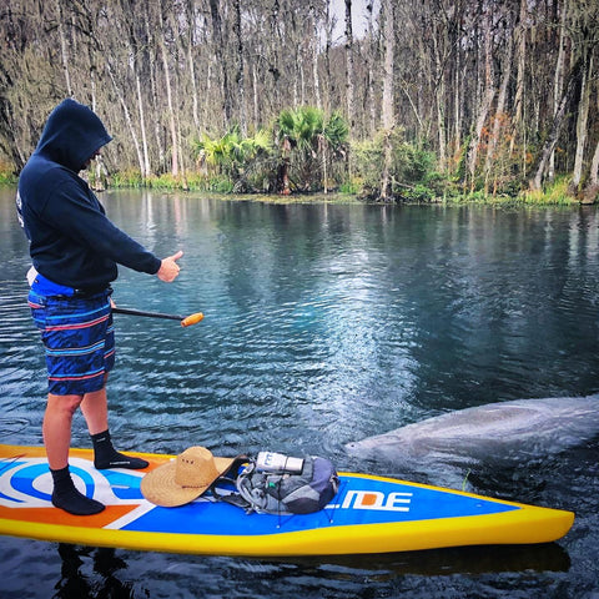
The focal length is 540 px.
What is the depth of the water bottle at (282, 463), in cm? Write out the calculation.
Opposite edges: (255, 460), (303, 466)
Real size ≈ 27.5 cm
Size in the image = √((303 - 255)² + (466 - 460)²) = 48 px
Distance = focal length × real size / size in the image = 540 × 27.5 / 48 = 309.4 cm
